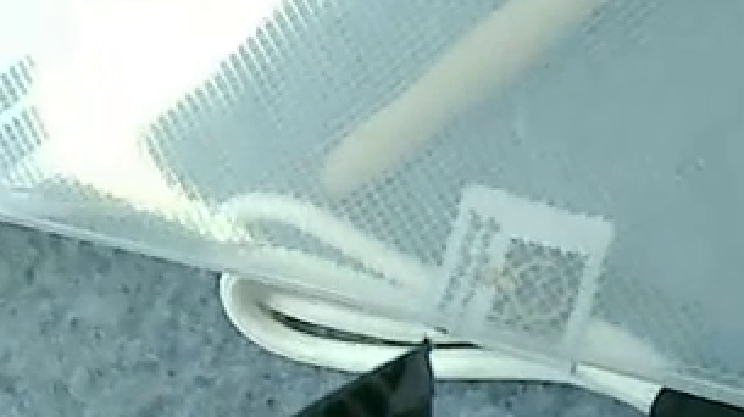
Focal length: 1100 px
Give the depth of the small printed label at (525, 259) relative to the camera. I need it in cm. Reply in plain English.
The distance between the lens and the small printed label at (525, 259) is 18.5 cm.
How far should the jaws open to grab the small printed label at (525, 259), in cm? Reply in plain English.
To grasp the small printed label at (525, 259), the gripper must open about 2.6 cm.
